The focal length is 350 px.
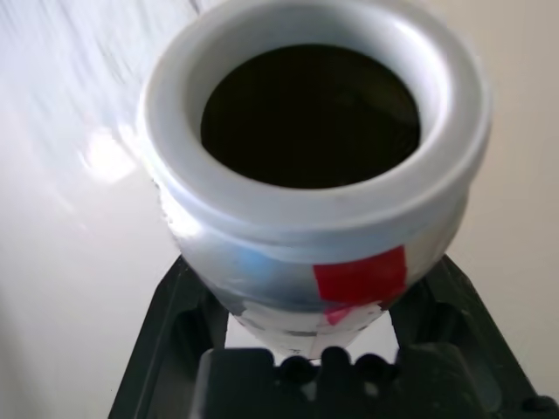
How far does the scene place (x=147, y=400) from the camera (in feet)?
0.21

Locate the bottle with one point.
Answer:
[314, 219]

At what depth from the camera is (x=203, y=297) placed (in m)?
0.08

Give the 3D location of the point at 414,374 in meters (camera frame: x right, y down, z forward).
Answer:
(0.023, 0.028, 0.059)

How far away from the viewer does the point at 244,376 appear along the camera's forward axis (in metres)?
0.06

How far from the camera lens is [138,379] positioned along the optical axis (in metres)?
0.07

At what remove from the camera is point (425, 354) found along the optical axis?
0.205ft

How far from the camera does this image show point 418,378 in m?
0.06

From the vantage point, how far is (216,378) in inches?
2.34

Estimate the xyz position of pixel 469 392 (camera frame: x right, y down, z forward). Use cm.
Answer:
(3.2, 3.0, 5.7)

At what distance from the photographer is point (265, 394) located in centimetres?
5.7
